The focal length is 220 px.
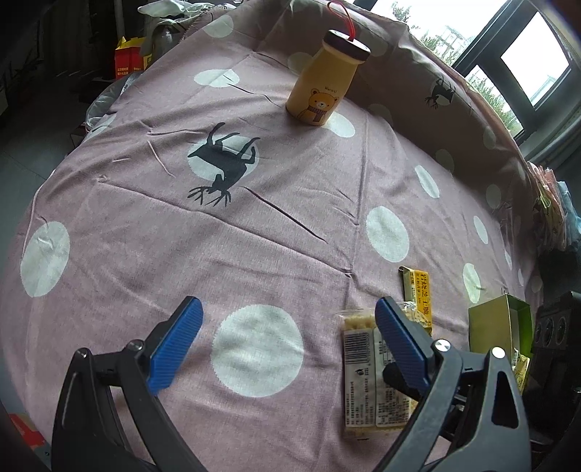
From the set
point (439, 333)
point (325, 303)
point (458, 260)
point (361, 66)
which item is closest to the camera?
point (325, 303)

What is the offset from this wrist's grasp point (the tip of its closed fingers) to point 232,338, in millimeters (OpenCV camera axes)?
(-40, 35, 7)

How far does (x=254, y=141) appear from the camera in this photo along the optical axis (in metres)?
0.222

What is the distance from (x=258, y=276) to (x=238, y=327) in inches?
1.65

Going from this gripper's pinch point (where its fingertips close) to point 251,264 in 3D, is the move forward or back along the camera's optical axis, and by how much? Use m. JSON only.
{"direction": "forward", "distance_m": 0.038}

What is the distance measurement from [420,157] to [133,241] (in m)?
0.478

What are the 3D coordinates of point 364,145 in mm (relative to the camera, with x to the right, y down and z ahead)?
(110, -138, 303)

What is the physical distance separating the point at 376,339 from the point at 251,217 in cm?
14.2

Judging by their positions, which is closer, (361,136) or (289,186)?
(289,186)

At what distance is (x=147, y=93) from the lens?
0.205 metres

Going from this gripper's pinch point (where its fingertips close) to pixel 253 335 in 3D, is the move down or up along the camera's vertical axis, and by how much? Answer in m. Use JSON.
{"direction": "down", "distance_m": 0.035}

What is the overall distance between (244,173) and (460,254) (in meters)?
0.343

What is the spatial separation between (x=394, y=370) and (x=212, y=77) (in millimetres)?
394

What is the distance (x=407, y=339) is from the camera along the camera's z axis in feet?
0.251

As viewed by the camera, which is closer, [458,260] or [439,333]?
[439,333]

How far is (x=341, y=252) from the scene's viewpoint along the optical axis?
0.205 metres

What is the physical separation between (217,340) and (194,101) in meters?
0.256

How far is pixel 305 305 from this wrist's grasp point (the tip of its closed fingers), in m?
0.045

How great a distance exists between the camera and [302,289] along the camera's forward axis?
0.175 metres

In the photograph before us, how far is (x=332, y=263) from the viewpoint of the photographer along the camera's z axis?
196mm

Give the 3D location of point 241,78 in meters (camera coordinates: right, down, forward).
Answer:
(-0.077, -0.244, 0.272)

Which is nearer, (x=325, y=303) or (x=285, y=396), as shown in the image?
(x=285, y=396)

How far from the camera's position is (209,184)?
182mm

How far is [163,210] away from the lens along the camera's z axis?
0.512ft

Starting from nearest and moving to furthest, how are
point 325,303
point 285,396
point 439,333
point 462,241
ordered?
1. point 285,396
2. point 325,303
3. point 439,333
4. point 462,241

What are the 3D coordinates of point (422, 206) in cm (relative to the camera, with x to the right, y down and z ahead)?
(19.8, -4.7, 29.3)

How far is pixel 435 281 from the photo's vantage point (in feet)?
0.779
